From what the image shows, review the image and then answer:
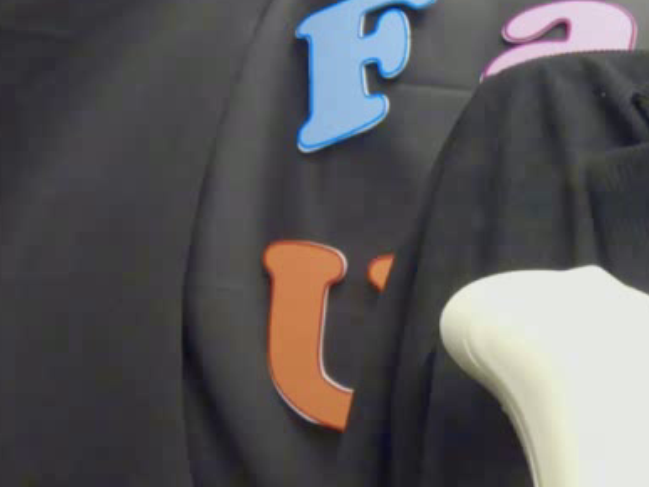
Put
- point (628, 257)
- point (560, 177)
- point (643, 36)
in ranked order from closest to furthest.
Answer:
1. point (628, 257)
2. point (560, 177)
3. point (643, 36)

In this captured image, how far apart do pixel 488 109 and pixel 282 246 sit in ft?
1.94

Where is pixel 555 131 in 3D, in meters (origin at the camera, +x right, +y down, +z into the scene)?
(0.100, -0.061, 0.228)

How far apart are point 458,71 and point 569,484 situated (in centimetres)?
74.2

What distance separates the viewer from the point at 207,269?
32.94 inches

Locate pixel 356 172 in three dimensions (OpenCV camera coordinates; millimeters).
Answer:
(40, -115, 784)

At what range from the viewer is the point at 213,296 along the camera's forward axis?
83.2 cm

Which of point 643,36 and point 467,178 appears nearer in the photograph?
point 467,178

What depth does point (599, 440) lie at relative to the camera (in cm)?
10.5

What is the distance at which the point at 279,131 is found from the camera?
2.809 ft

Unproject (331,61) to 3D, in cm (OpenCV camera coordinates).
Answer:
(-2.5, -32.7, 83.3)

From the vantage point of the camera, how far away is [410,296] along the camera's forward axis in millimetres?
245

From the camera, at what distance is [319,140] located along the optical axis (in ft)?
2.69

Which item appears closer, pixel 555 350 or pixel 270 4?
pixel 555 350

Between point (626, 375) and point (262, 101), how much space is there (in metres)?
0.83

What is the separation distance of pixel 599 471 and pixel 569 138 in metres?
0.17

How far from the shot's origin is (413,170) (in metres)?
0.74

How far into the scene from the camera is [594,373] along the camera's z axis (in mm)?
116

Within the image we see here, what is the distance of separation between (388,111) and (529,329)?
68.8 cm

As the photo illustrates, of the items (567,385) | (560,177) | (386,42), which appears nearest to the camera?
(567,385)

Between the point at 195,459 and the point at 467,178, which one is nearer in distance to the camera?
the point at 467,178

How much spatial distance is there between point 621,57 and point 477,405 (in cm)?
21.1

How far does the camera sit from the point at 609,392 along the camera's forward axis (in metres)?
0.11
